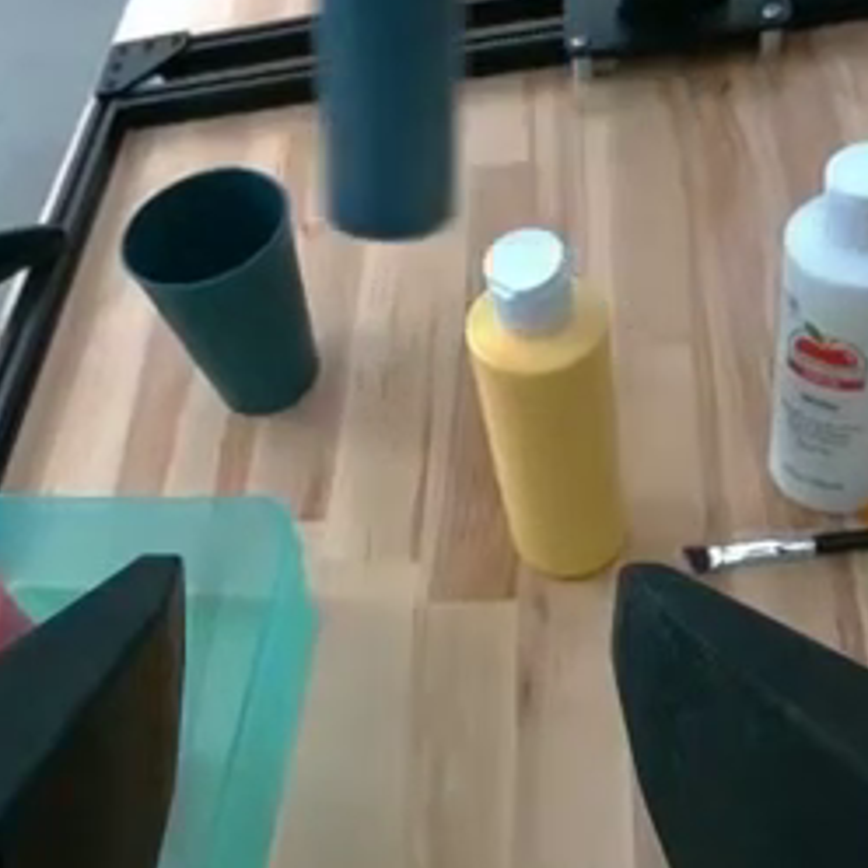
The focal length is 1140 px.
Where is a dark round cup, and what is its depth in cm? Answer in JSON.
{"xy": [232, 292], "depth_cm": 50.7}
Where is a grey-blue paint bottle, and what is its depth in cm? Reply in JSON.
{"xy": [393, 15], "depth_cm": 36.2}
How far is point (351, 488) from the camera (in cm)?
54.0
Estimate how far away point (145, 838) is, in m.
0.090
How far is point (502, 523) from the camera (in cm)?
50.5
